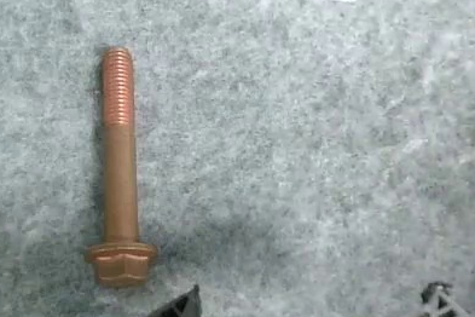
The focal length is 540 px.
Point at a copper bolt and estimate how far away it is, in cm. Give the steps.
Location: (121, 165)
Opposite edges: (122, 47), (122, 286)
Span in pixels = 286 - 47 = 239 px
Real span: about 7.6 cm
Depth = focal length * real span / span in pixels = 540 * 7.6 / 239 = 17.2 cm
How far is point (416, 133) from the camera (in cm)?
18.8
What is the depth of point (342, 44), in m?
0.19
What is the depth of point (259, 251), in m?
0.17
